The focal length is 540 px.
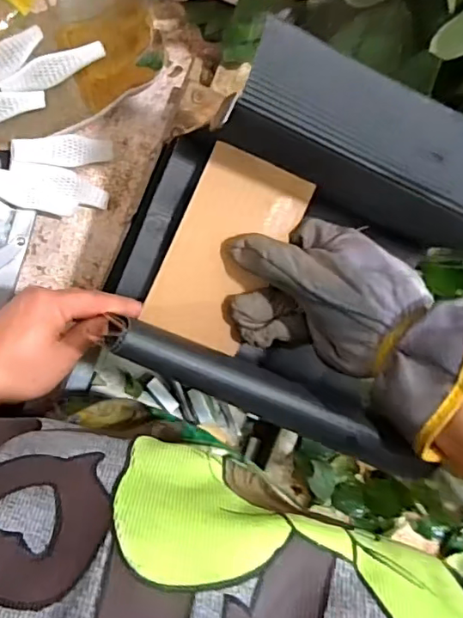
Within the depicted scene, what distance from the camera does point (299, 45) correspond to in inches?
12.31

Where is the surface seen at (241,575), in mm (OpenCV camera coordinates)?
(0, 82, 179)

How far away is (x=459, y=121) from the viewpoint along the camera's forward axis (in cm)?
36.1

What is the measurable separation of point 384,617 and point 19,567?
0.379 ft

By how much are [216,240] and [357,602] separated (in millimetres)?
252

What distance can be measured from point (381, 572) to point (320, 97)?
0.786 ft

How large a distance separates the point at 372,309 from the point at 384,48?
0.22 m

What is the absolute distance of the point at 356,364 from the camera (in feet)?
1.23

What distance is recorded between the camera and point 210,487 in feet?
0.72

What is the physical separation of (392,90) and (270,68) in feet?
0.26

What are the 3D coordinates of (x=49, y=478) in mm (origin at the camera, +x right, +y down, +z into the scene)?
(-66, 60, 186)

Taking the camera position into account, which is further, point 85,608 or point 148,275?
point 148,275

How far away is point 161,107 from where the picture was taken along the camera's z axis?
479 mm

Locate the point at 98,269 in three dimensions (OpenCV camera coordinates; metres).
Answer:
(-0.125, -0.038, 0.475)

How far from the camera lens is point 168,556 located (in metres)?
0.17

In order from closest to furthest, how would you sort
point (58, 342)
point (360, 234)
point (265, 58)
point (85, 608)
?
point (85, 608) → point (265, 58) → point (58, 342) → point (360, 234)

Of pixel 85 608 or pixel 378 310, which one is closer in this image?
pixel 85 608

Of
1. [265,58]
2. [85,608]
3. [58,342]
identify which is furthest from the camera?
[58,342]

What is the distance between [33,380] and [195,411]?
20.2 cm

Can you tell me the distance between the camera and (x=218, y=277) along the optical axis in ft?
1.31

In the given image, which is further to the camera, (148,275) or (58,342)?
(148,275)

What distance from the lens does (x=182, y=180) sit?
39.7cm

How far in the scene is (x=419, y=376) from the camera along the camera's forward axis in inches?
13.40
